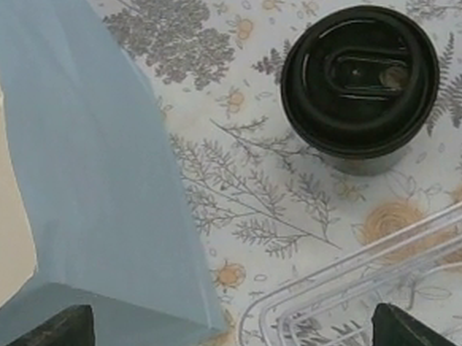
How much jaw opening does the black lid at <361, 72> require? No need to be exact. 9 cm
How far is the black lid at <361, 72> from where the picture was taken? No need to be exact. 34 cm
